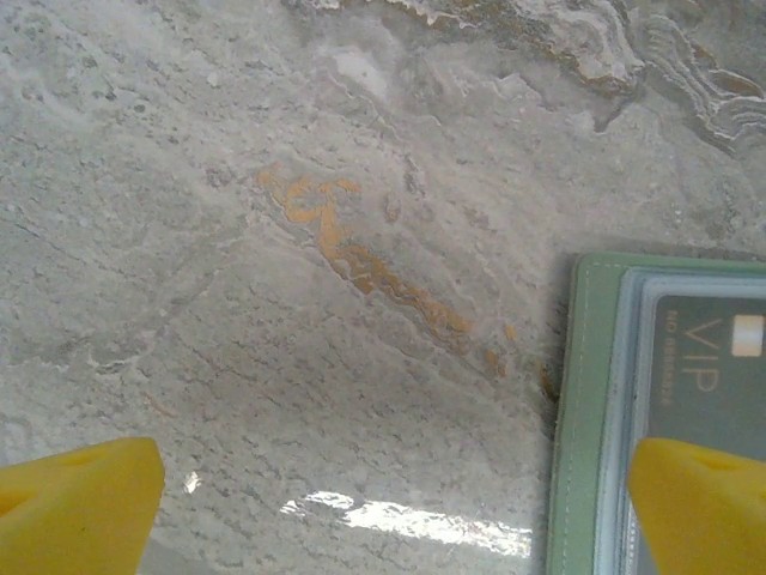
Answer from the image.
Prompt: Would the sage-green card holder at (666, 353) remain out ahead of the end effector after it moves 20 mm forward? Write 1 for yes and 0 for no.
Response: 1

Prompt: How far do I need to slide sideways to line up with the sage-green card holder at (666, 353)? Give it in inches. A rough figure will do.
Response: Right by 3 in.

